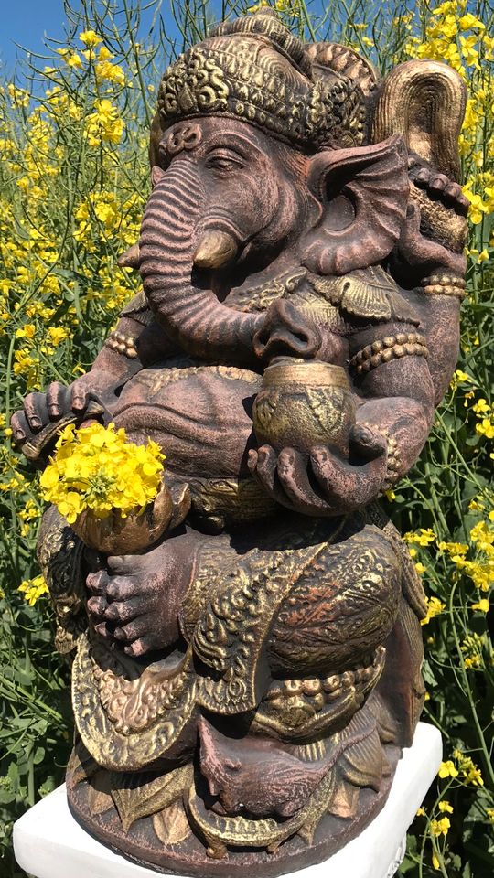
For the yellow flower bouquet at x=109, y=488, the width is 10 cm.
